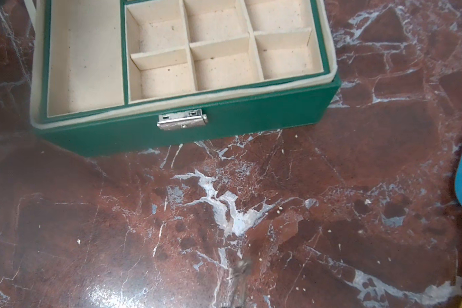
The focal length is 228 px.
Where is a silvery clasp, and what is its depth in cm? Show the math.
Pixel: (181, 119)
Endpoints: (157, 124), (206, 116)
Span in the image = √((206 - 157)² + (124 - 116)²) = 50 px
Physical span ≈ 3.7 cm
Depth = focal length · physical span / span in the image = 228 · 3.7 / 50 = 16.9 cm
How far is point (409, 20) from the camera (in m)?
0.223
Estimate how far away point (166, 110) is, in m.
0.166
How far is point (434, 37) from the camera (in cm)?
21.7
